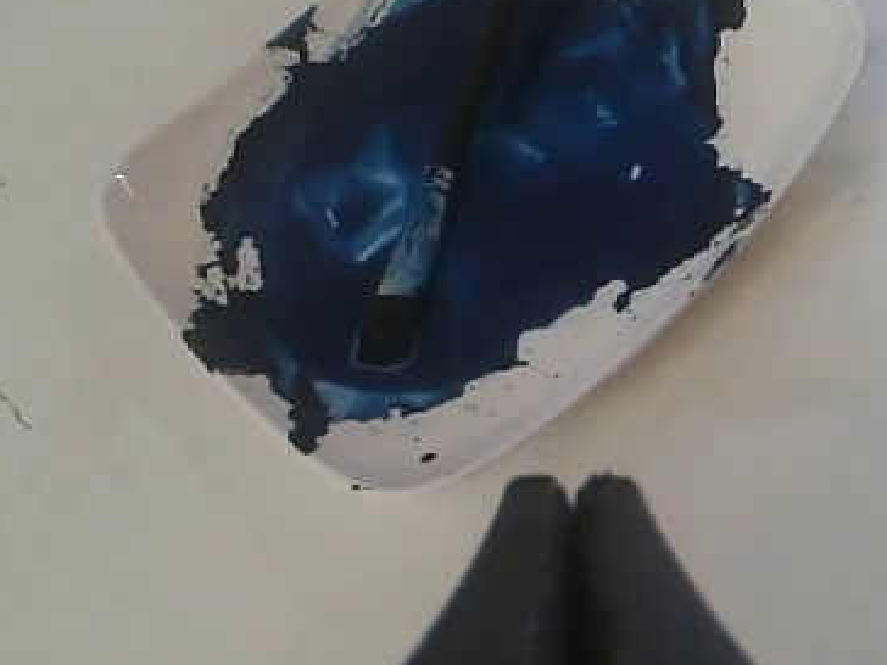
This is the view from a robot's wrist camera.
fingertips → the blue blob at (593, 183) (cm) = 29.4
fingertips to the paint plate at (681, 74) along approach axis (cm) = 31.6
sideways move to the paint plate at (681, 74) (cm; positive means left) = -4.3
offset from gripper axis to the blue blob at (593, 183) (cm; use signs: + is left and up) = -1.2, -5.2
